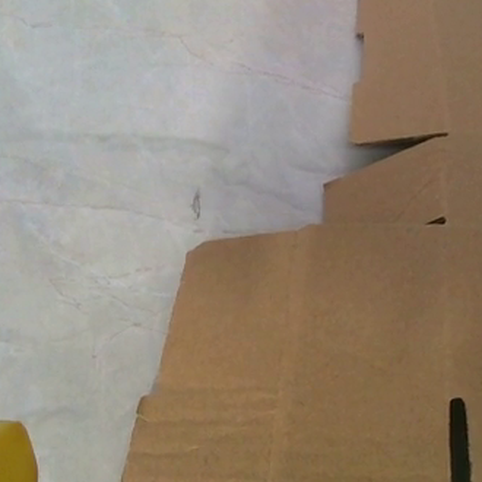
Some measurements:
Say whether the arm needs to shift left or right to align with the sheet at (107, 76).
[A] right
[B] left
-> B
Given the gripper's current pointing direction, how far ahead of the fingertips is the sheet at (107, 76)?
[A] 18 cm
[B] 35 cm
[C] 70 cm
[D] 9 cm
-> A
